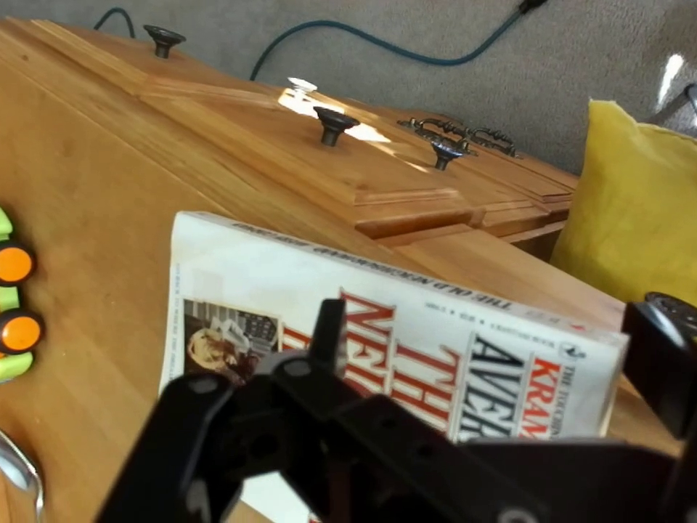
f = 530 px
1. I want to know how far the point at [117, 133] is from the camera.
284mm
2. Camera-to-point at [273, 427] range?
114mm
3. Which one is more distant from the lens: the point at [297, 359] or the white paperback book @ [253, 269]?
the white paperback book @ [253, 269]
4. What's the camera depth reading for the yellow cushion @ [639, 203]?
362mm
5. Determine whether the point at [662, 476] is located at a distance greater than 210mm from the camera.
no
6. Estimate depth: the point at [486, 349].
147mm
